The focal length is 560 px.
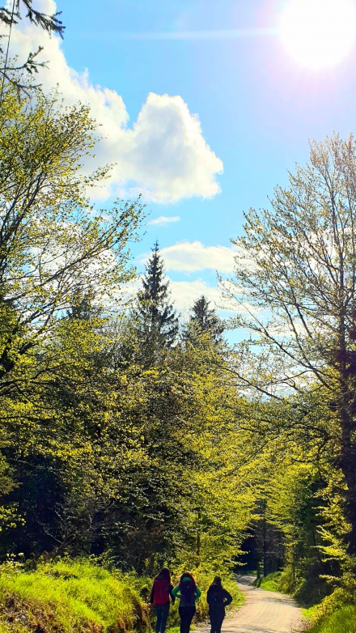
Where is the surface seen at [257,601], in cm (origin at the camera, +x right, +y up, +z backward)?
(494, -1769, -3278)

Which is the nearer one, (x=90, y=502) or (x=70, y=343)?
(x=70, y=343)

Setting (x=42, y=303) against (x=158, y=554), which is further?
(x=158, y=554)

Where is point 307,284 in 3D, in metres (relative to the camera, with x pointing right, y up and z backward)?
(3.55, 0.83, -15.34)

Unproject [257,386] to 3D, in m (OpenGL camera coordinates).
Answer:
(2.24, -1.99, -15.50)

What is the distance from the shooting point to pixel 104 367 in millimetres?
13792

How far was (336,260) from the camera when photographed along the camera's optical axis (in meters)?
15.3

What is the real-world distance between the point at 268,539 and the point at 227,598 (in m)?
56.6

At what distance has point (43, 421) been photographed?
12.8 metres

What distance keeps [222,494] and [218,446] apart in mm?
1638

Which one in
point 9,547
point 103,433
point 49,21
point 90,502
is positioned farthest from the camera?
point 9,547

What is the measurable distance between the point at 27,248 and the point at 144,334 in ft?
49.8

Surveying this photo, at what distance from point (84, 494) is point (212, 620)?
563cm

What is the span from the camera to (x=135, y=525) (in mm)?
20845

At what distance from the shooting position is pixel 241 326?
15.8 meters

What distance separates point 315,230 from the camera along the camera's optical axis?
51.3 ft

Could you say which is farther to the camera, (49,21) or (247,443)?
(247,443)

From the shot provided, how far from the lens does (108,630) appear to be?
13682 millimetres

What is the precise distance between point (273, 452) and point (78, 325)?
663 centimetres

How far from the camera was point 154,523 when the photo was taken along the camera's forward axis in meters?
21.0

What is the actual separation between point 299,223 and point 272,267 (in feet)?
4.68

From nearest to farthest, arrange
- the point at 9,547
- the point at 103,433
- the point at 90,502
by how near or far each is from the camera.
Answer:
1. the point at 103,433
2. the point at 90,502
3. the point at 9,547

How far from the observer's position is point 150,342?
26.3 m
